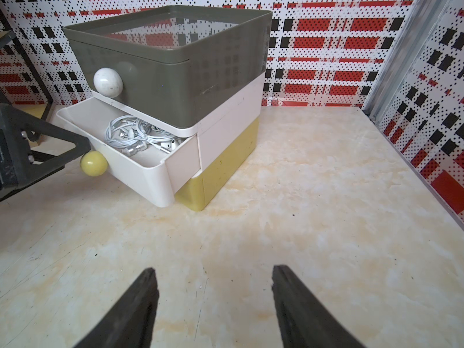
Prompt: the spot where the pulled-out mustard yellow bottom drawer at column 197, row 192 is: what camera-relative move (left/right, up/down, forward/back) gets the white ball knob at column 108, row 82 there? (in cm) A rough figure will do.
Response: 9 cm right, then 12 cm down, then 7 cm forward

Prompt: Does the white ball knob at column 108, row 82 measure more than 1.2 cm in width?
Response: yes

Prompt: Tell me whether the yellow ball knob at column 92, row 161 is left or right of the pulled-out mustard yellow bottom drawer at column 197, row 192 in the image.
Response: left

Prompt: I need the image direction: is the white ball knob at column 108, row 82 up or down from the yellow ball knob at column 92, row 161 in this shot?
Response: up

